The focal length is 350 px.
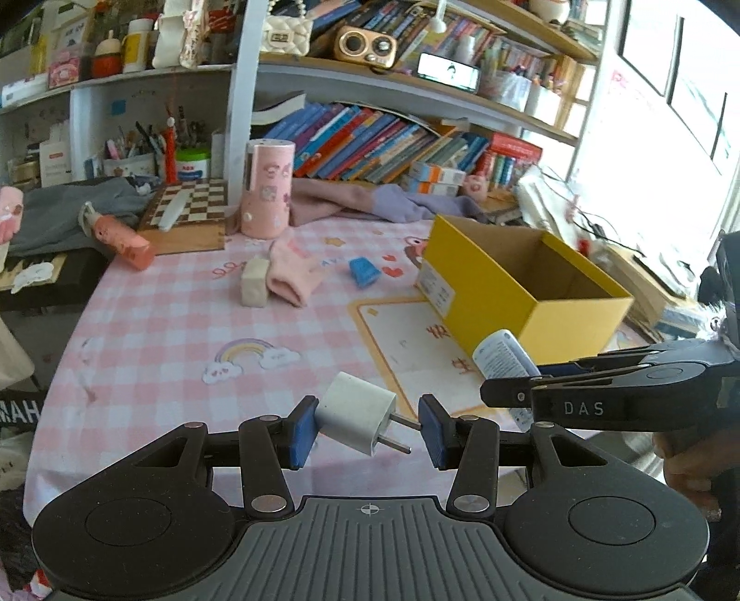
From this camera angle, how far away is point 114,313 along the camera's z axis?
337 mm

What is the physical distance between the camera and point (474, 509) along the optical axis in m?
0.06

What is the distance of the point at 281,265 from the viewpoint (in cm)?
41.6

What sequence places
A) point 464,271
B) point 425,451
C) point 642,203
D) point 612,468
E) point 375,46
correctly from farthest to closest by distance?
point 642,203 → point 375,46 → point 464,271 → point 425,451 → point 612,468

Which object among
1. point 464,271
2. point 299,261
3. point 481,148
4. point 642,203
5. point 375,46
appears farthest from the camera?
point 642,203

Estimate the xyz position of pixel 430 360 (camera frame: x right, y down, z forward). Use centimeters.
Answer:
(6.6, 4.7, 38.6)

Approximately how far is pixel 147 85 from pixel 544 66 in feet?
3.68

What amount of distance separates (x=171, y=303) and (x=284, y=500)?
0.39 m

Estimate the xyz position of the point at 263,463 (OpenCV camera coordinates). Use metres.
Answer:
(-0.026, 0.034, 0.074)

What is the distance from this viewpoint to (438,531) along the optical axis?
52 mm

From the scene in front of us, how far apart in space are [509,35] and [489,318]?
0.86 m

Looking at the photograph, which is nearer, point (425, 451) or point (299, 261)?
point (425, 451)

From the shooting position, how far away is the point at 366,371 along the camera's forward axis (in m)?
0.35

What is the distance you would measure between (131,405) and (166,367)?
0.06 metres

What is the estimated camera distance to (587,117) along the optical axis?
29.61 inches

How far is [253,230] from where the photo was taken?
1.781 ft

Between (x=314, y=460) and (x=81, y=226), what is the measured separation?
505 millimetres

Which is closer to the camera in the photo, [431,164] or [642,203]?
[431,164]

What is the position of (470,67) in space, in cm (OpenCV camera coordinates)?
(23.2, -59.5, 63.4)

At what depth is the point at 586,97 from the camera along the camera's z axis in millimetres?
748

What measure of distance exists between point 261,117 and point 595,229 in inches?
32.66

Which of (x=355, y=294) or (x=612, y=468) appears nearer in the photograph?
(x=612, y=468)

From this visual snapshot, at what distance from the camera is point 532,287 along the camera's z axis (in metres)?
0.58
